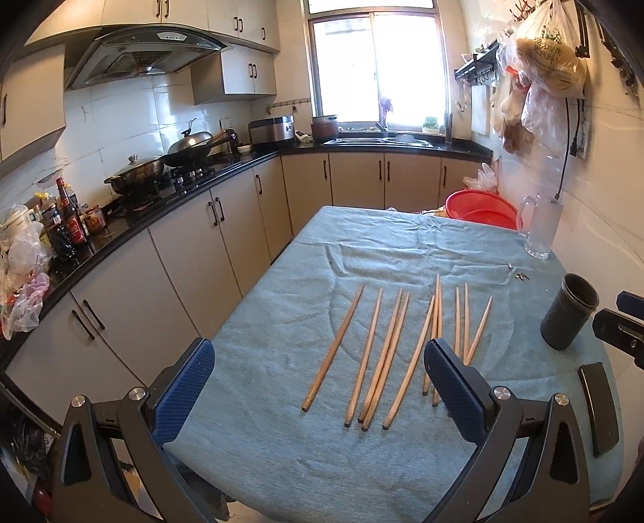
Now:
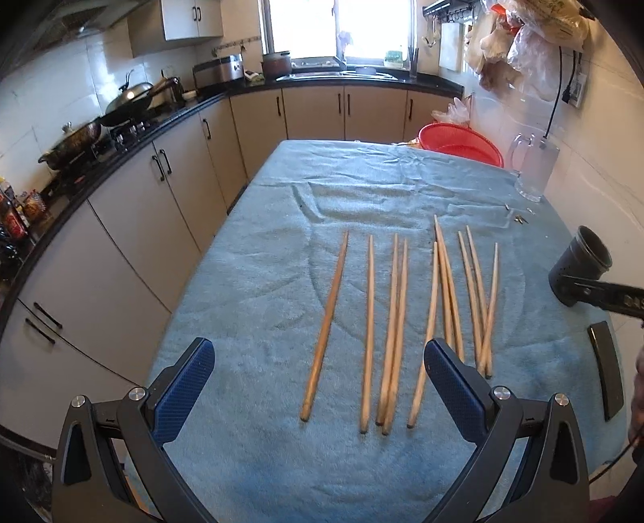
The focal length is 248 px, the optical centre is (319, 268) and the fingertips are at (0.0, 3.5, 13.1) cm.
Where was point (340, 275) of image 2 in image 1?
[351, 315]
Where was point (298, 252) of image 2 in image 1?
[322, 296]
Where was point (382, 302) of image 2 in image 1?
[380, 337]
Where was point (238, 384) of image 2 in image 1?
[261, 379]
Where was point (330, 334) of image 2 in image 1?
[336, 354]
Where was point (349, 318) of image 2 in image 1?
[352, 346]
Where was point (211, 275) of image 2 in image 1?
[254, 305]
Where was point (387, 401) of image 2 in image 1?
[369, 406]
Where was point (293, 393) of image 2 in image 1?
[300, 390]
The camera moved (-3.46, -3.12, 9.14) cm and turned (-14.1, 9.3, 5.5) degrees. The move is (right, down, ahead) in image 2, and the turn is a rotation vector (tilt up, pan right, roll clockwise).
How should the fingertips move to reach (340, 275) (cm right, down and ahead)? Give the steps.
In image 1: (351, 315)
Lens distortion: small
With the camera's turn undone = (351, 315) rotated by (14.1, -9.3, -5.5) degrees = (312, 252)
Shift in x = 312 - 340 = -28 px
Pixels from centre = 312 - 319 = -7 px
Depth = (focal length * move right - pixels from centre * move ahead) / shift = (248 * (-3.46) - (-7) * 9.14) / (-28) = (-858.08 - (-63.98)) / (-28) = -794.1 / (-28) = 28.4 cm
Right of the camera = (x - centre x) * depth / focal length = (340 - 319) * 28.4 / 248 = 2.4 cm
Down from the camera = (y - centre y) * depth / focal length = (275 - 268) * 28.4 / 248 = 0.8 cm
Offset = (right, down, depth) - fingertips = (2.4, 0.8, 28.4) - (0.0, 3.5, 13.1) = (2.4, -2.7, 15.3) cm
Between the fingers? no
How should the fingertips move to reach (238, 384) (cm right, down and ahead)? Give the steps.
In image 1: (261, 379)
Lens distortion: large, but it has little effect on this depth
With the camera's turn undone = (261, 379) rotated by (14.1, -9.3, -5.5) degrees = (231, 322)
Shift in y = 322 - 384 = -62 px
Pixels from centre = 322 - 268 = 54 px
Depth = (focal length * move down - pixels from centre * move ahead) / shift = (248 * (-3.12) - 54 * 9.14) / (-62) = (-773.76 - 493.56) / (-62) = -1267.32 / (-62) = 20.4 cm
Right of the camera ≈ -7.6 cm
Down from the camera ≈ 10.8 cm
Offset = (right, down, depth) - fingertips = (-7.6, 10.8, 20.4) - (0.0, 3.5, 13.1) = (-7.6, 7.3, 7.3) cm
Between the fingers? no
